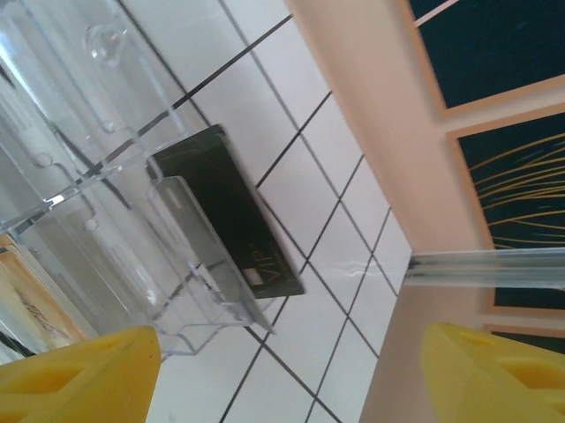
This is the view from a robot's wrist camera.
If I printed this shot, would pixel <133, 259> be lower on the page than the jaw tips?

No.

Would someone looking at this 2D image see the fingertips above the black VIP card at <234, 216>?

No.

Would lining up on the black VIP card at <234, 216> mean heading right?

No.

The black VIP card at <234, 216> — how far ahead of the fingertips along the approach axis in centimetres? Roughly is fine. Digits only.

8

